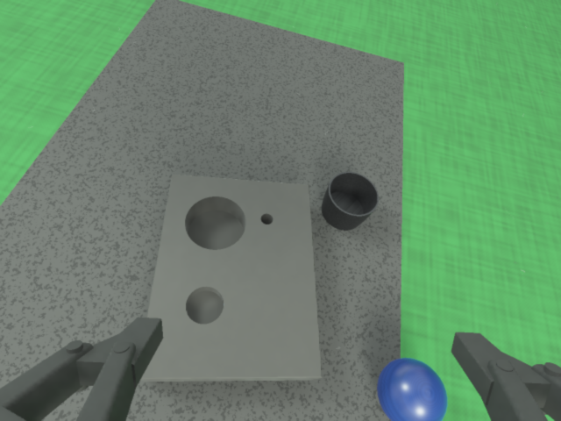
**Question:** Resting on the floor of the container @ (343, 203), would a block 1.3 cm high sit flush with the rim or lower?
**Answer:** yes

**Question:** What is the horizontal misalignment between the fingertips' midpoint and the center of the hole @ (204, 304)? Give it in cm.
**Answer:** 5.1 cm

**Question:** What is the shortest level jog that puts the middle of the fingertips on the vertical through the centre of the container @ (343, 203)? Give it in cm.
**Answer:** 12.5 cm

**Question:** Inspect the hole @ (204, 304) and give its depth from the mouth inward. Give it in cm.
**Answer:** 0.9 cm

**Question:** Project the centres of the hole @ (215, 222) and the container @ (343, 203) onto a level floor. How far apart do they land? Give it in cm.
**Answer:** 10.3 cm

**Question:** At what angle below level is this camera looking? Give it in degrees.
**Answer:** 59 deg

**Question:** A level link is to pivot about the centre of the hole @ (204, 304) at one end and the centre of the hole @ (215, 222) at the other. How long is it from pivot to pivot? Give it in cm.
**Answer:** 5.4 cm

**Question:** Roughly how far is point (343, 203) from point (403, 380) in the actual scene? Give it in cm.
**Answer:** 13.3 cm

